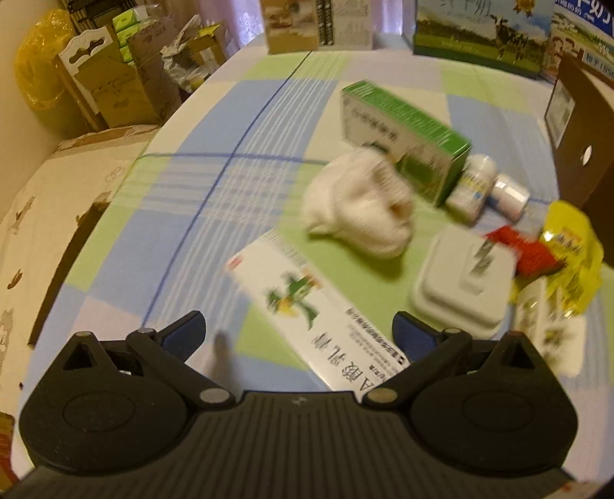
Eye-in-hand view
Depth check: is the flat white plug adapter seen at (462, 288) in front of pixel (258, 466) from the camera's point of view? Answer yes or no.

no

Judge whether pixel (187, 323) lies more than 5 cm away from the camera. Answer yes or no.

yes

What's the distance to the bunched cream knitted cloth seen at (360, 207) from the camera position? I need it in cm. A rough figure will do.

roughly 16 cm

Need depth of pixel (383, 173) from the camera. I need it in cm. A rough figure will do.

roughly 16 cm

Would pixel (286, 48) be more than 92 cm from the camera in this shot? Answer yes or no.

no

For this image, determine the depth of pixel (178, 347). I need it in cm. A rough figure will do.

roughly 11 cm

